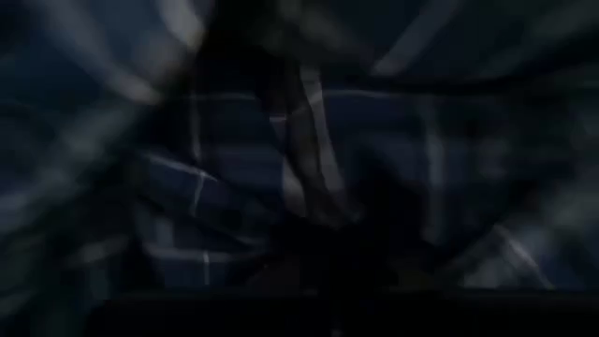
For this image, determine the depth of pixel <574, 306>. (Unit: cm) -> ~3.6 centimetres
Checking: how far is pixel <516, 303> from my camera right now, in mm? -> ~35 millimetres
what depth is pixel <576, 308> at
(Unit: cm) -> ~3.6 centimetres
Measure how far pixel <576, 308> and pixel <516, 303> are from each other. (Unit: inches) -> ~0.3 inches
